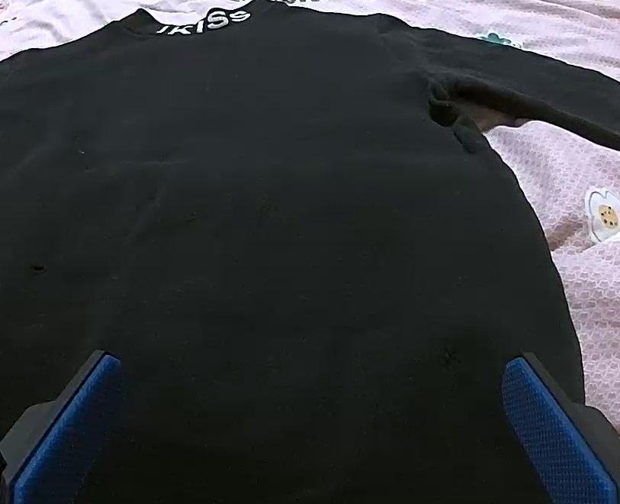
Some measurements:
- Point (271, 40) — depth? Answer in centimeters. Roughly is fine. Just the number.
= 36
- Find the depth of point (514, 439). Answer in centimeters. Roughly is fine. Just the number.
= 14
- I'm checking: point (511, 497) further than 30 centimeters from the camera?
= No
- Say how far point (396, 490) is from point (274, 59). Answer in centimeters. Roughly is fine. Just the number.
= 30
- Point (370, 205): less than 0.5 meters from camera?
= Yes
